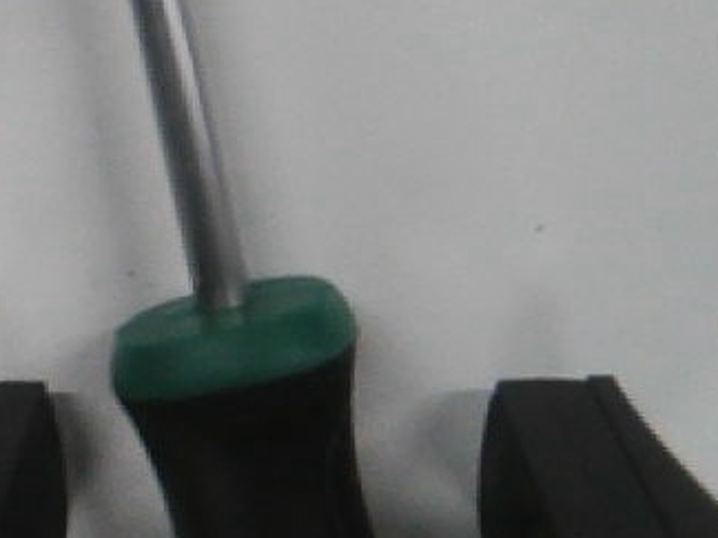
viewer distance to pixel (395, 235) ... 125 mm
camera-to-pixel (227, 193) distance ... 114 mm
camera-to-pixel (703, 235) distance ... 129 mm
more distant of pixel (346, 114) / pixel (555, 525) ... Pixel (346, 114)
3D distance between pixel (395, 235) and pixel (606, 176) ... 25 mm
